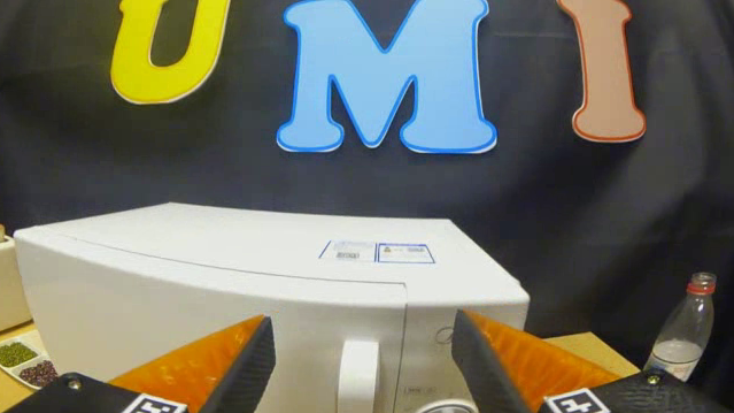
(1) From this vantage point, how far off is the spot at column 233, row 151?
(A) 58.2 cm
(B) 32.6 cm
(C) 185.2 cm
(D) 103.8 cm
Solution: (A) 58.2 cm
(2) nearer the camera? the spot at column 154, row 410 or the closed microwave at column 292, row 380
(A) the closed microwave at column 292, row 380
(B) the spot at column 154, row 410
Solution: (B) the spot at column 154, row 410
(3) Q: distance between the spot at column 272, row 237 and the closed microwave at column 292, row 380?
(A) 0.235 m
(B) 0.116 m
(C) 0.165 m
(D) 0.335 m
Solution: (C) 0.165 m
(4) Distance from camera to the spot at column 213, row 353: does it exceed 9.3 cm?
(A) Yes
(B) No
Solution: (A) Yes
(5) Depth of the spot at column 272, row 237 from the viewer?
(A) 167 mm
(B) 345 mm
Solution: (B) 345 mm
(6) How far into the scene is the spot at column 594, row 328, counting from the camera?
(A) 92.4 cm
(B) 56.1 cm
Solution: (B) 56.1 cm
